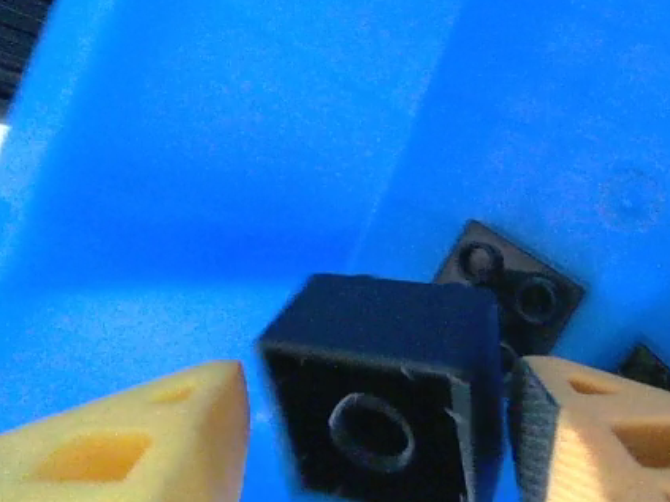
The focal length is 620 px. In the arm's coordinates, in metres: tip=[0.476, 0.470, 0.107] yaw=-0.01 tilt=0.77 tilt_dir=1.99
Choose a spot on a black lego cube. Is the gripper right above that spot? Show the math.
Black lego cube: at (382, 366)
Going straight down, the gripper lands at: (379, 393)
Offset right in the picture ~ 0.005 m
Offset up in the picture ~ 0.005 m
Picture right, in the arm's axes = (cos(yaw), sin(yaw)) = (cos(-0.01), sin(-0.01)) = (1.000, -0.010)
Picture up, in the arm's axes = (-sin(yaw), cos(yaw)) = (0.010, 1.000)
Move = offset right * picture right + offset up * picture up = 0.005 * (1.000, -0.010) + 0.005 * (0.010, 1.000) = (0.005, 0.005) m
Goal = tip + move = (0.476, 0.470) + (0.005, 0.005) = (0.481, 0.475) m
Distance to move = sqrt(0.005**2 + 0.005**2) = 0.007 m
Lined up (within 0.02 m)? 0.007 < 0.02, so yes
